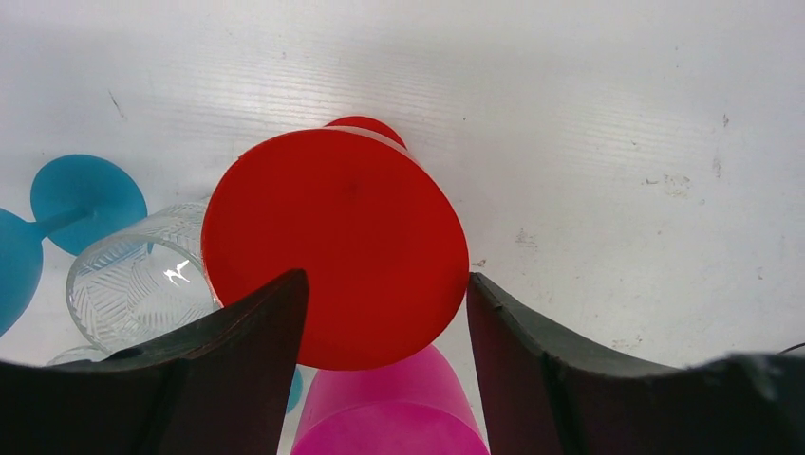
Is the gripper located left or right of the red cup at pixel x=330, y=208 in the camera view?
right

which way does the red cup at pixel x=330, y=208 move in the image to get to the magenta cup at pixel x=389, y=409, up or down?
down

